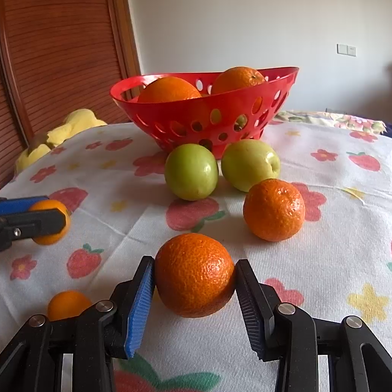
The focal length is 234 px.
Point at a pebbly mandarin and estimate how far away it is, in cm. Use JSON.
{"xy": [194, 273], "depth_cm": 10.0}
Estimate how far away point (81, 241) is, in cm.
19.2
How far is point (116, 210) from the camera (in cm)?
22.3
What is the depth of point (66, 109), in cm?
85.9
